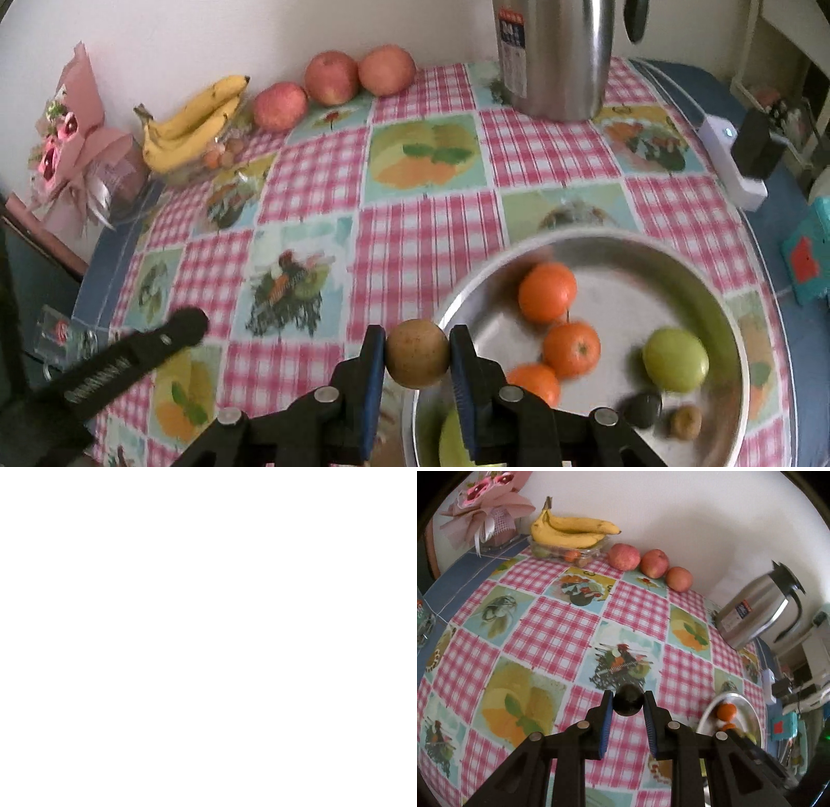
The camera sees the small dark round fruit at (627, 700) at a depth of 10.8 centimeters.
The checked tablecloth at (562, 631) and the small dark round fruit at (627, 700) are 17.3 centimeters apart.
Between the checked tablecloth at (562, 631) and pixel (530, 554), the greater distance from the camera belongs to pixel (530, 554).
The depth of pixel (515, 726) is 14.8 centimeters.
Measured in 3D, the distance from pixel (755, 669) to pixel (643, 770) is 44.0 centimeters.
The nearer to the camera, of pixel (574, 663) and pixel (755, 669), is pixel (574, 663).
